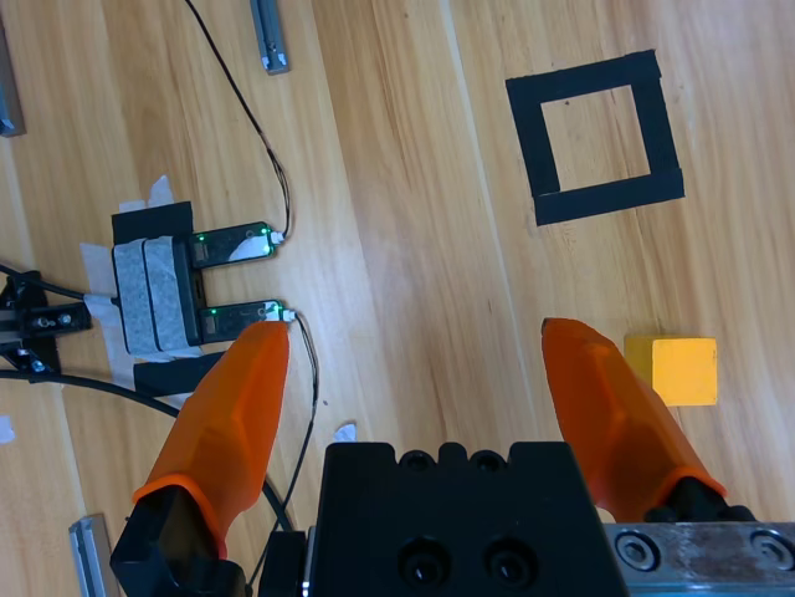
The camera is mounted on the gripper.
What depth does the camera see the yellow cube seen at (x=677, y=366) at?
28.8 centimeters
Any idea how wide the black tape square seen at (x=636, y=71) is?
10.1 centimeters
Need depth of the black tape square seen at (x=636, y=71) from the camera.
32.7 centimeters
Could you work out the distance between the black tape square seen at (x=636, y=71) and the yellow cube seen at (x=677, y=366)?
19.9 centimeters
